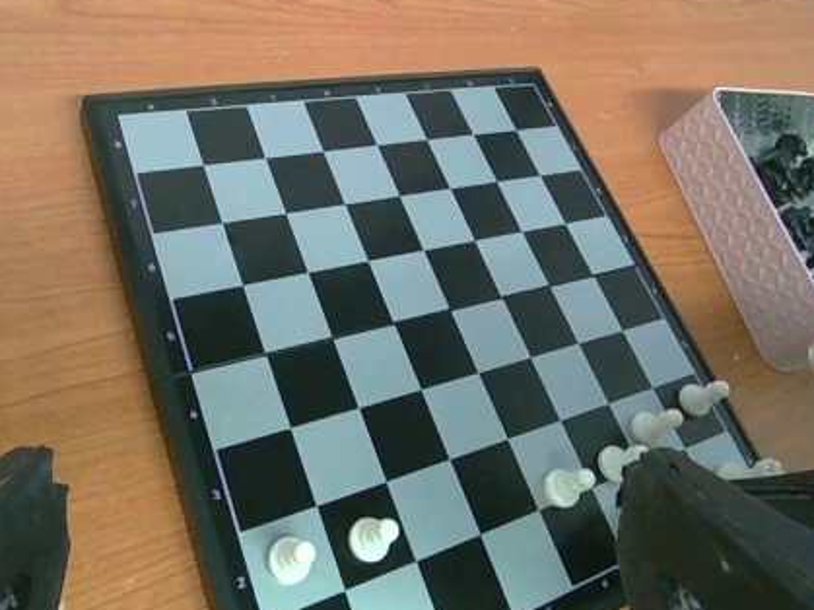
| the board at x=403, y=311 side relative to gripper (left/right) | right |
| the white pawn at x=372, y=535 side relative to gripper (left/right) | right |
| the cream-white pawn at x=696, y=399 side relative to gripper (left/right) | right |
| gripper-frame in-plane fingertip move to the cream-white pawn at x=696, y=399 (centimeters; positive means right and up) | 18, -17 |
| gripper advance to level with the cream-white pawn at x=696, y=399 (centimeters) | 24 |
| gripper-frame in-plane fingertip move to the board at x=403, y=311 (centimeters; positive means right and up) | 3, -11 |
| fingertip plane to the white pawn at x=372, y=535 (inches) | 5 |
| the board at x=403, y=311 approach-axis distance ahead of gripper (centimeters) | 23 |
